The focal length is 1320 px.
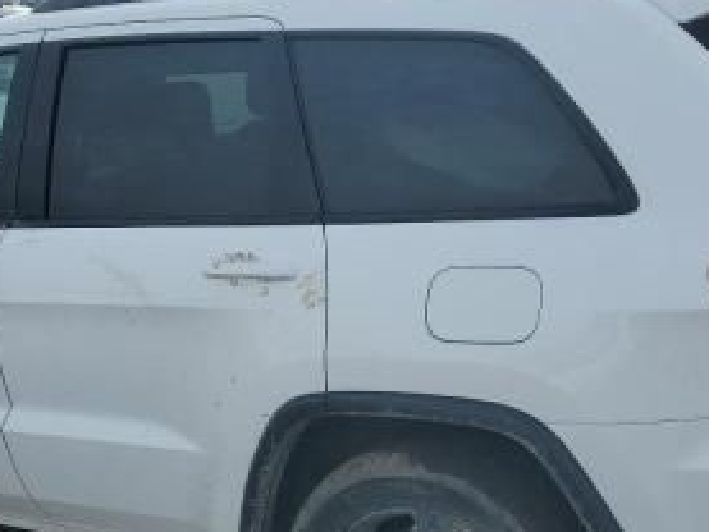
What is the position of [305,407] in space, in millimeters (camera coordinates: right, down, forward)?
(-117, 342, 3172)

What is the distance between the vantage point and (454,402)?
299cm

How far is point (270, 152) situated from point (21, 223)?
31.8 inches

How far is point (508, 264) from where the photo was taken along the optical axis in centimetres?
293

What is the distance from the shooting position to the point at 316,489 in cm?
329

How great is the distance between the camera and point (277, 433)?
3238 millimetres

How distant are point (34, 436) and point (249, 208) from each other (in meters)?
0.97

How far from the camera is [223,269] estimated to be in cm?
328

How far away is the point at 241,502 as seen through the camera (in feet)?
11.0

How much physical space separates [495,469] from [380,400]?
32 cm

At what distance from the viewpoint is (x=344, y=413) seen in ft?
10.3

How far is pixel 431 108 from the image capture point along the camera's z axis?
3.17m

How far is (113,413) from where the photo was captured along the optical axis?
3.54 m

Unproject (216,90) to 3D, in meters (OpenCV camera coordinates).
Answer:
(-0.36, -0.45, 3.49)

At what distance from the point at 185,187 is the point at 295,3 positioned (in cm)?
54

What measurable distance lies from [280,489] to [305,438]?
0.53 ft

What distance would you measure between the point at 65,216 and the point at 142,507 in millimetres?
829

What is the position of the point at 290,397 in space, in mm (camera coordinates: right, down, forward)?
(-155, 318, 3183)
